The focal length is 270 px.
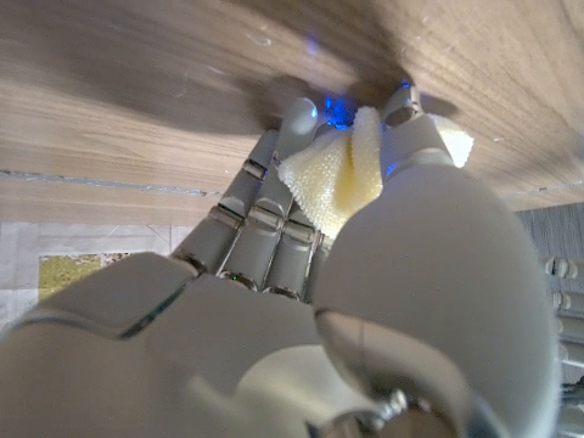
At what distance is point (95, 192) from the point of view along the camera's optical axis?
9.99 inches

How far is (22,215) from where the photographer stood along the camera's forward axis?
34.1cm

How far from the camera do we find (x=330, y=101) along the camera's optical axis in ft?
0.403

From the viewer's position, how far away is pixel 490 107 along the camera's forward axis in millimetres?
134

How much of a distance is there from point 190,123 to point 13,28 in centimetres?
6.4

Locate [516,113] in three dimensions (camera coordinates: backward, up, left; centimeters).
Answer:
(-14.2, 5.2, -12.0)

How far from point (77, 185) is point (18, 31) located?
17.9 centimetres

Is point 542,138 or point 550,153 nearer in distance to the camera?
point 542,138

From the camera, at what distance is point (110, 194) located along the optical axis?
0.260 m

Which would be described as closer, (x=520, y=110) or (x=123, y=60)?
(x=123, y=60)

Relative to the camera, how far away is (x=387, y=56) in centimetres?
9.8

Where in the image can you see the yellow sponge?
(341, 177)

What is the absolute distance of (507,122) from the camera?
151 millimetres

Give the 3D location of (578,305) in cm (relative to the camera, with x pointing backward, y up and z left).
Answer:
(-23.6, -7.4, -26.2)

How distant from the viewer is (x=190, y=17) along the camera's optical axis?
0.081 metres

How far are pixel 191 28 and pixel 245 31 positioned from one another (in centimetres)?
1.6

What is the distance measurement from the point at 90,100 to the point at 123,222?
1.094 ft

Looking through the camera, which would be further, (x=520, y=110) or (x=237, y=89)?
(x=520, y=110)
